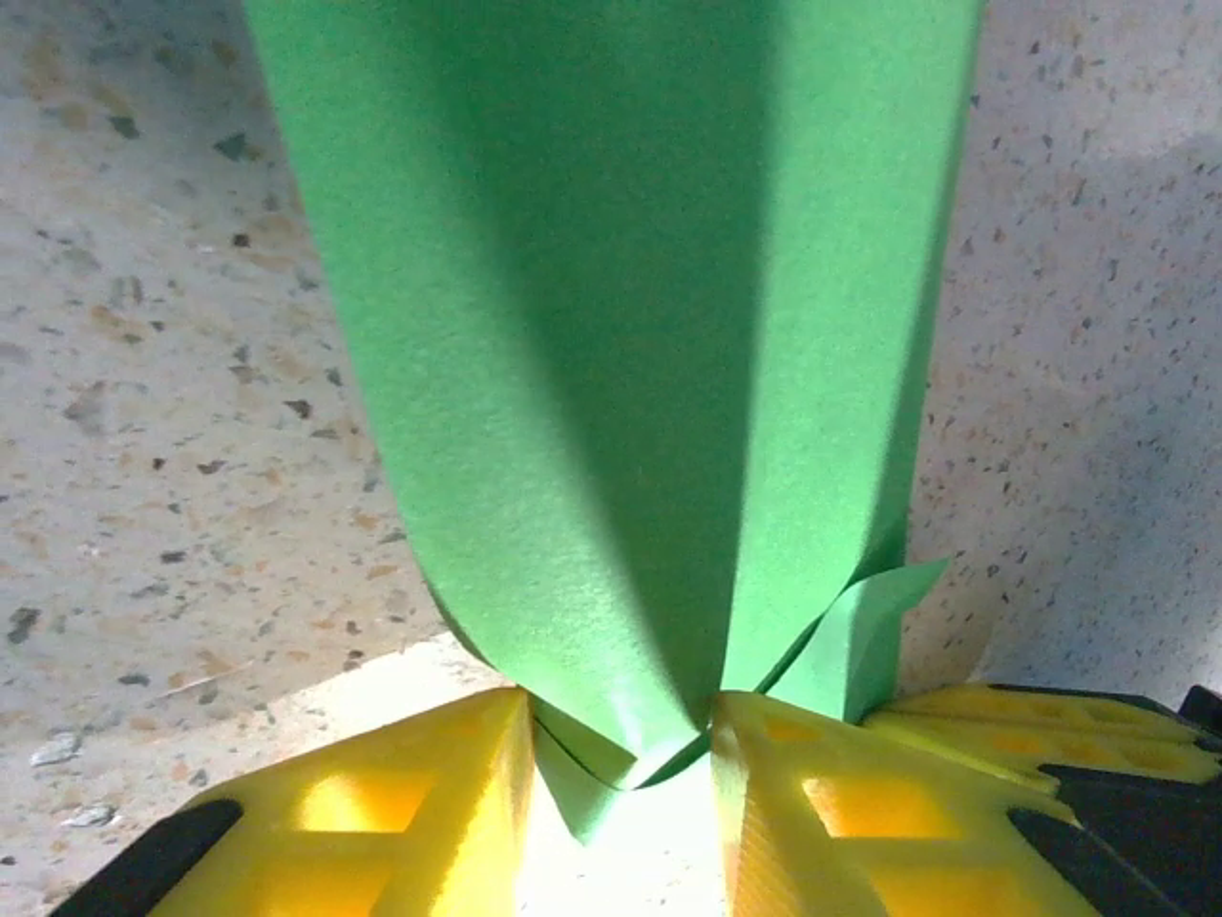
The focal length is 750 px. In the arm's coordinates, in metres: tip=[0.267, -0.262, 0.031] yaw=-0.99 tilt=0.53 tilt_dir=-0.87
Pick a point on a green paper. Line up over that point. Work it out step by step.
Green paper: pixel (631, 237)
Going straight down, the gripper lands at: (567, 661)
Gap right in the picture ~ 0.012 m
Gap up in the picture ~ 0.057 m
Picture right, in the arm's axes = (cos(yaw), sin(yaw)) = (cos(-0.99), sin(-0.99)) = (0.549, -0.836)
Picture up, in the arm's axes = (-sin(yaw), cos(yaw)) = (0.836, 0.549)
Move = gap right * picture right + gap up * picture up = 0.012 * (0.549, -0.836) + 0.057 * (0.836, 0.549) = (0.054, 0.021) m
Goal = tip + move = (0.267, -0.262) + (0.054, 0.021) = (0.321, -0.241) m
Distance to move = sqrt(0.054**2 + 0.021**2) = 0.058 m
Lined up before moving (within 0.02 m)? 0.058 >= 0.02, so no
